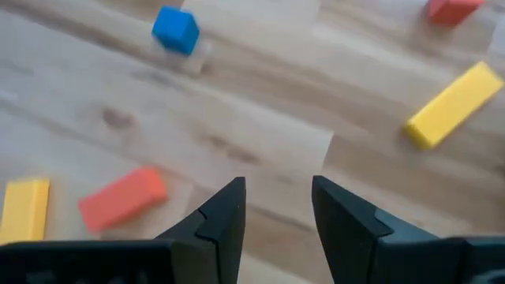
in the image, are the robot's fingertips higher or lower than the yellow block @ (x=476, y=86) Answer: lower
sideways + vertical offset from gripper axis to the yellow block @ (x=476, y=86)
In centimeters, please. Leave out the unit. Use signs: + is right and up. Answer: 18.6, 2.3
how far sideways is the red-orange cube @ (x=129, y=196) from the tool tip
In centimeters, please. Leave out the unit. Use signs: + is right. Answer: -11.7
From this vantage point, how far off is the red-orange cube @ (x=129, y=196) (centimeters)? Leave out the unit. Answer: 21.0
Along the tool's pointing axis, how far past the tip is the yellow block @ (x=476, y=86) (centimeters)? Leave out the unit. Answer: 13.7
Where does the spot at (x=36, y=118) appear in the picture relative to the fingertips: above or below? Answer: above
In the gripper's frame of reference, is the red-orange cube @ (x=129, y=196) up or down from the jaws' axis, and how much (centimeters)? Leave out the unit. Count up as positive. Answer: -5.9
